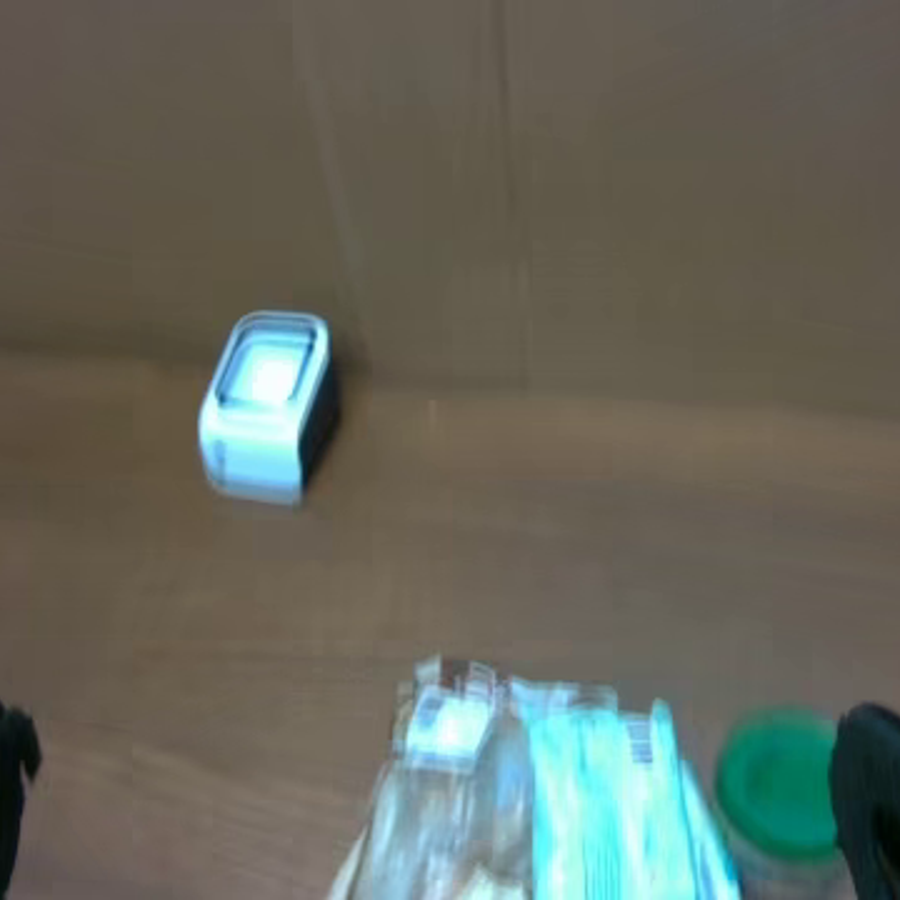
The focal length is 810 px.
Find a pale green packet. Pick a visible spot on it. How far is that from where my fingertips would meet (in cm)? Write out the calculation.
Where the fingertips would meet: pixel (443, 744), depth ≈ 9.5 cm
Pale green packet: pixel (628, 846), depth ≈ 37.4 cm
Ahead = object depth - fingertip depth = 37.4 - 9.5 = 27.9 cm
Right of the fingertips ≈ 8.5 cm
Down from the fingertips ≈ 15.0 cm
Distance = √(ahead² + right² + down²) = √(27.9² + 8.5² + 15.0²) = 32.8 cm
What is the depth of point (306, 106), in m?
0.59
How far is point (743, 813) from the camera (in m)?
0.36
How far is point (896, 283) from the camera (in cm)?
55.6
